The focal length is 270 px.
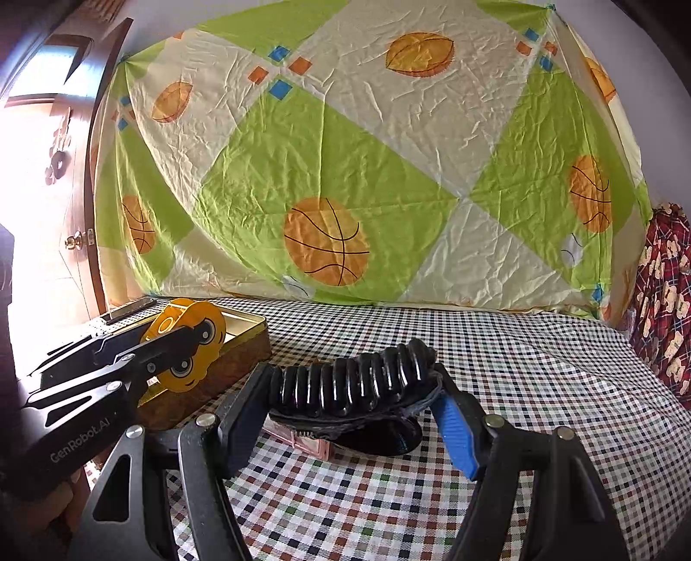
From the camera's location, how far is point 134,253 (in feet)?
1.75

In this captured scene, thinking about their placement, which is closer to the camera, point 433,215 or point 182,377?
point 182,377

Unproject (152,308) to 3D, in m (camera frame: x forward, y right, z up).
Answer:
(0.514, -0.473, -0.027)

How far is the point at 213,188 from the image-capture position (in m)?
0.45

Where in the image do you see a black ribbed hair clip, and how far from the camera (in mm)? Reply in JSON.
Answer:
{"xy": [354, 384], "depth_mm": 97}

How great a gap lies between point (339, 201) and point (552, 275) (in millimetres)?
427

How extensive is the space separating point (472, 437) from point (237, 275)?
0.56 meters

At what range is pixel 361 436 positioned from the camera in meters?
0.10

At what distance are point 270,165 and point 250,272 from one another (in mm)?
225

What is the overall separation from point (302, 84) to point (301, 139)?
121mm

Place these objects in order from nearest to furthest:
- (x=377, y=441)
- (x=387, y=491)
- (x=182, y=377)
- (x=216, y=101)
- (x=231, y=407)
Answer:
1. (x=231, y=407)
2. (x=377, y=441)
3. (x=182, y=377)
4. (x=387, y=491)
5. (x=216, y=101)

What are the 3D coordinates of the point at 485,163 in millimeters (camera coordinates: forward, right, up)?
(371, 236, 230)

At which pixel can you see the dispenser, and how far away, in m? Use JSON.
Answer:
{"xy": [190, 324], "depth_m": 0.138}

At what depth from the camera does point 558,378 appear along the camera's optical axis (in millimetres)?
250

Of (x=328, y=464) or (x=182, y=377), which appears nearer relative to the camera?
(x=182, y=377)

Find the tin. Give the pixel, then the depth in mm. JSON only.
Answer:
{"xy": [242, 341], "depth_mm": 292}

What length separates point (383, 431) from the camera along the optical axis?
99 mm

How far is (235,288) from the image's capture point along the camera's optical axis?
1.811 feet

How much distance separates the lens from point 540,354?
0.30 m

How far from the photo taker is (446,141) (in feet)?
1.22
